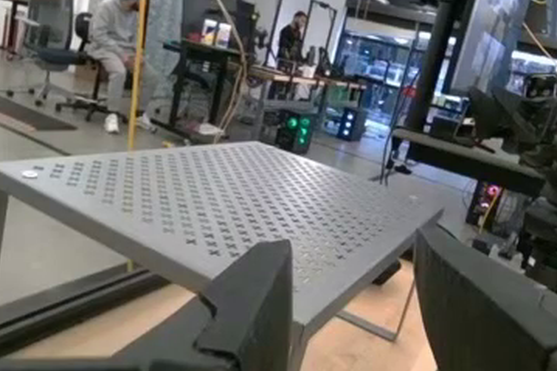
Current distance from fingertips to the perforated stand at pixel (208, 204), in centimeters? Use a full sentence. Distance from the claw tips to the perforated stand at pixel (208, 204) is estimated at 24.4cm.
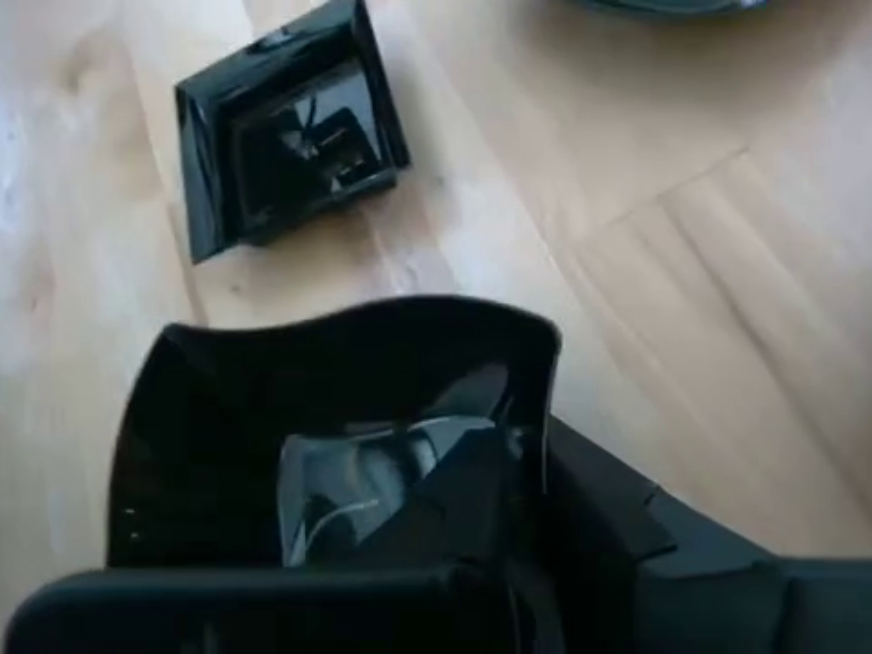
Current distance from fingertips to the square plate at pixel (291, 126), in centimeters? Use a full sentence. Distance from the claw tips to the square plate at pixel (291, 126) is estimated at 11.1cm.
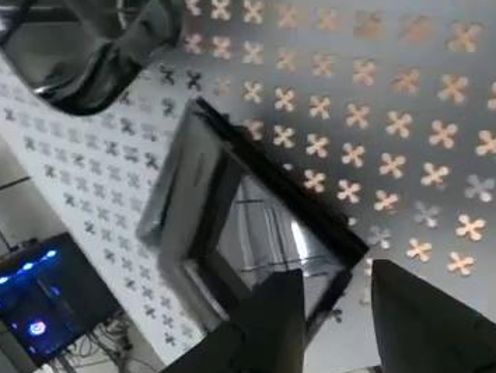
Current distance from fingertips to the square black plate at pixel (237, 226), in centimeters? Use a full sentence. Distance from the claw tips to the square black plate at pixel (237, 226) is estimated at 4.7cm.
